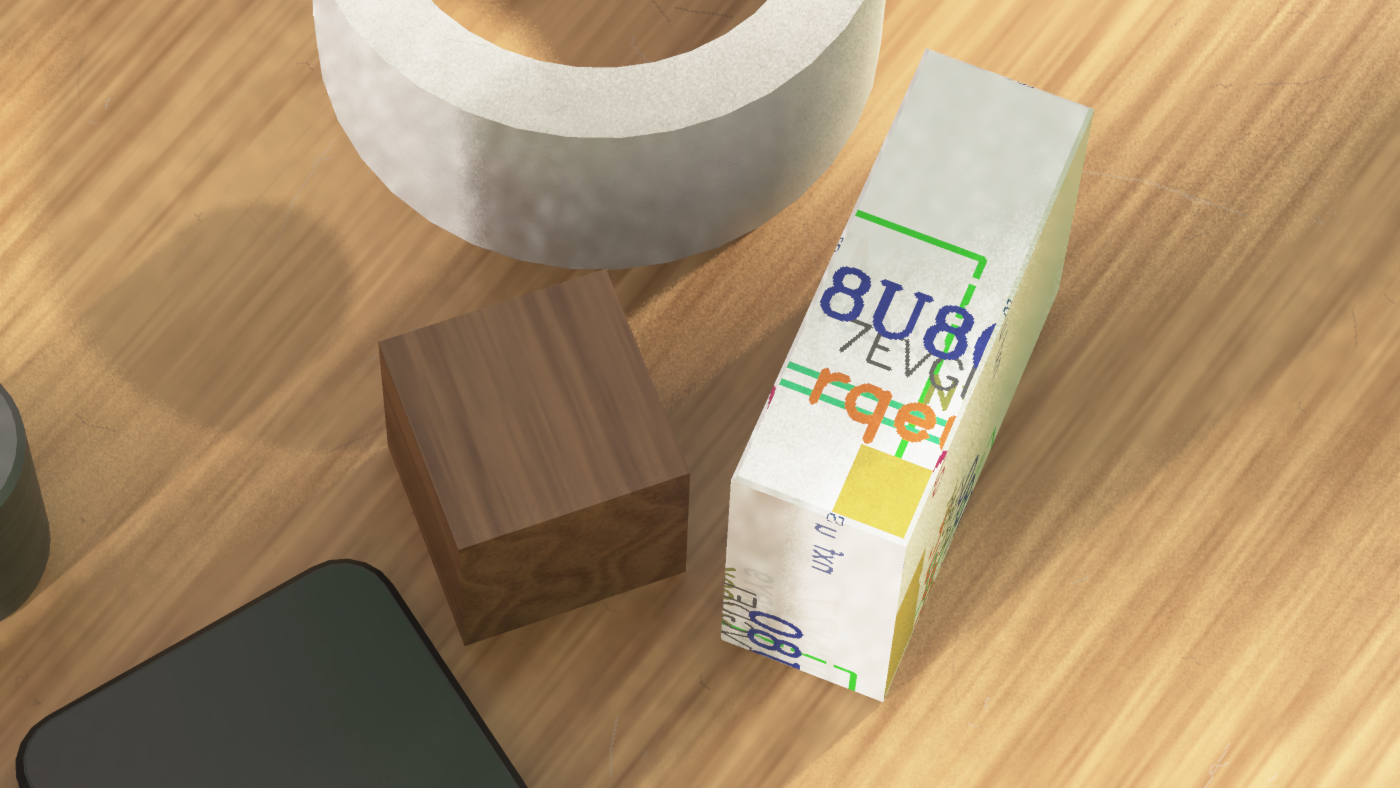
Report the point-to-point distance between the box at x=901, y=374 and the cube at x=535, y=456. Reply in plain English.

Around 0.064 m, point to point.

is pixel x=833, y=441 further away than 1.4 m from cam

No.

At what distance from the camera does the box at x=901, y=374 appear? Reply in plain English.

0.741 m or so.

